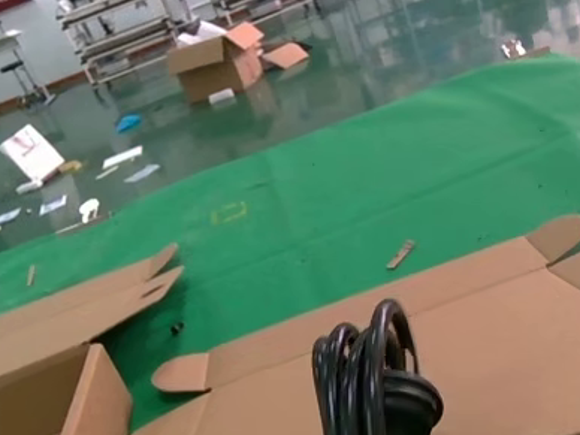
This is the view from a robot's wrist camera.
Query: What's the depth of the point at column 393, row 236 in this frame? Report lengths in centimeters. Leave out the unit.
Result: 46.9
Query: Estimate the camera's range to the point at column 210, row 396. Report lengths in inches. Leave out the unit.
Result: 14.4
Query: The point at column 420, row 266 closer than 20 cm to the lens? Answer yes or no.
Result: No
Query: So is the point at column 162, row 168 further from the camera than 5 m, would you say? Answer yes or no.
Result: No
